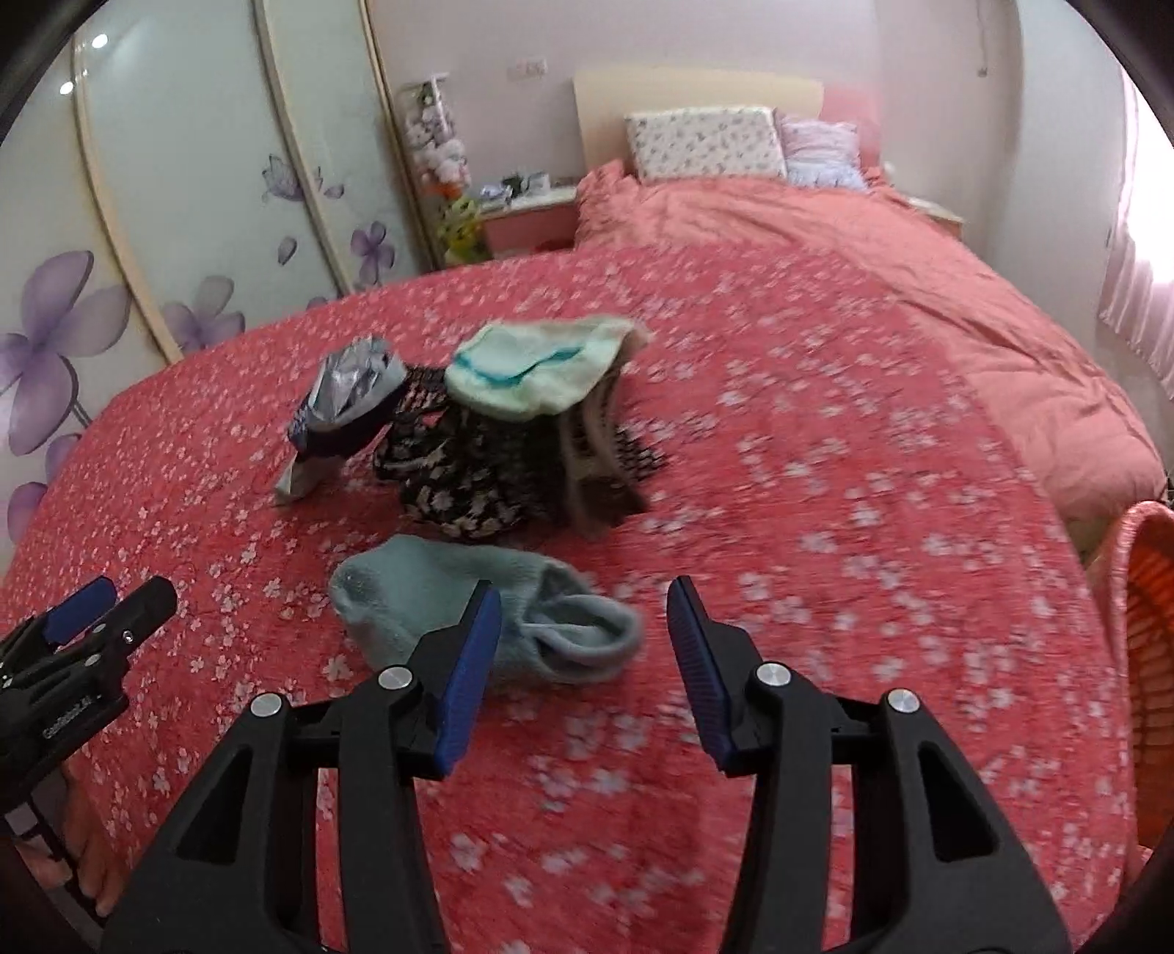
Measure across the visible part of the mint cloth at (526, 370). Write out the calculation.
True span: about 6.3 cm
Edges: (443, 376), (613, 365)
Span in the image = sqrt((613 - 443)^2 + (376 - 365)^2) = 170 px
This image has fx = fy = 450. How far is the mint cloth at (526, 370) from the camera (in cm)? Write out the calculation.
Distance = focal length * true span / span in the image = 450 * 6.3 / 170 = 16.7 cm
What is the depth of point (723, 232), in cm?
108.0
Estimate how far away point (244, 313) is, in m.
0.908
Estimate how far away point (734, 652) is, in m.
0.083
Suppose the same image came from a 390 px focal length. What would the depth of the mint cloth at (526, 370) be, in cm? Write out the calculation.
Distance = focal length * true span / span in the image = 390 * 6.3 / 170 = 14.5 cm
